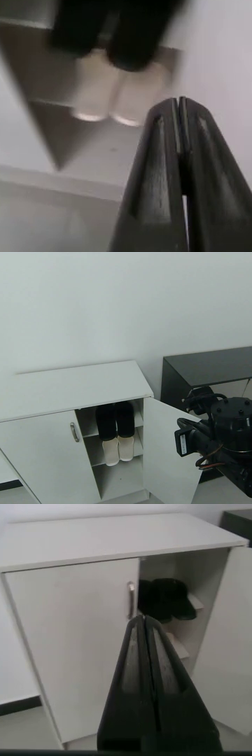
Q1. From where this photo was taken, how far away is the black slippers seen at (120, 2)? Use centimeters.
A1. Approximately 55.3 centimetres

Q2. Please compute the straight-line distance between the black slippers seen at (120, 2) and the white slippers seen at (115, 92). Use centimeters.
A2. Approximately 21.8 centimetres

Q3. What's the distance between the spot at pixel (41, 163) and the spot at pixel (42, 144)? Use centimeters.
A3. Approximately 11.3 centimetres

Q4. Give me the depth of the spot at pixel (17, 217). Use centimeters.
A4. Approximately 109.6 centimetres

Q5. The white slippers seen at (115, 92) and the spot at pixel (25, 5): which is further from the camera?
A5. The white slippers seen at (115, 92)

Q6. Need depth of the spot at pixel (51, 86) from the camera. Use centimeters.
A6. Approximately 74.4 centimetres

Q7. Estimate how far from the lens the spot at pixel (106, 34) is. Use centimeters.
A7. Approximately 57.4 centimetres

